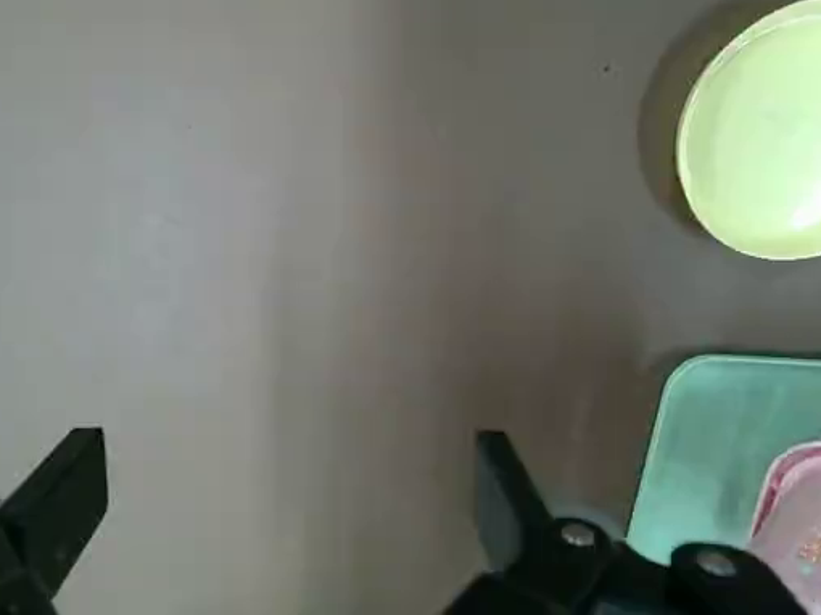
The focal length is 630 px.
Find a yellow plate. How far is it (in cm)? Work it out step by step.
Location: (759, 131)
Endpoints: (757, 23), (757, 256)
Size in pixels = 256 - 23 = 233 px
True size ≈ 17.0 cm
Depth = focal length * true size / size in pixels = 630 * 17.0 / 233 = 46.0 cm
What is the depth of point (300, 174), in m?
0.464
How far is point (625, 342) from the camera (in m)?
0.502
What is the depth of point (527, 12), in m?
0.433
